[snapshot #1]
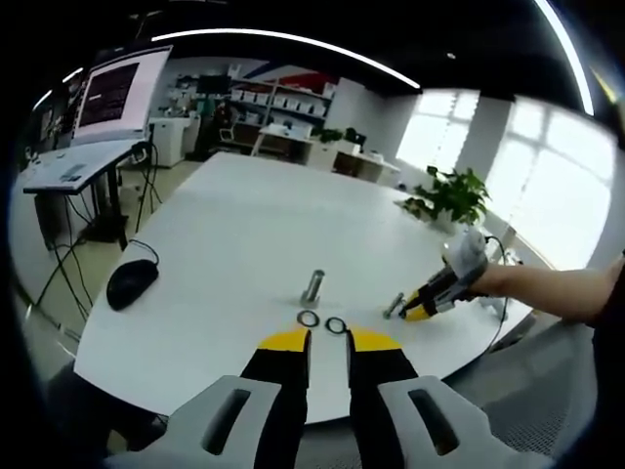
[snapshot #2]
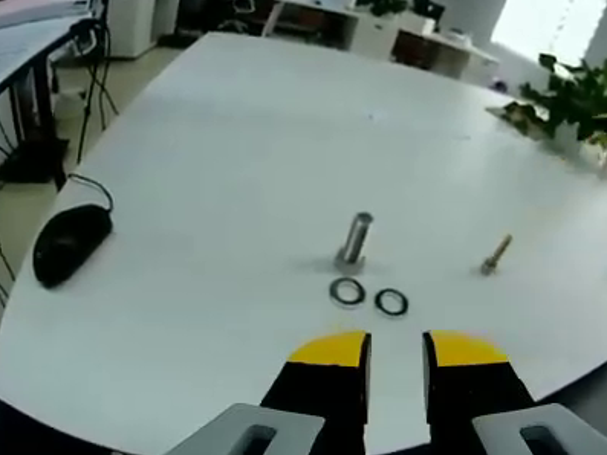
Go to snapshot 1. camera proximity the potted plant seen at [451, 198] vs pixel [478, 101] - the potted plant seen at [451, 198]
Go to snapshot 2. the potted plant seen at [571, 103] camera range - 64 cm
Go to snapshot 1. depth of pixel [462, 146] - 261 cm
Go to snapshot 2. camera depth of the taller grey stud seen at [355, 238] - 31 cm
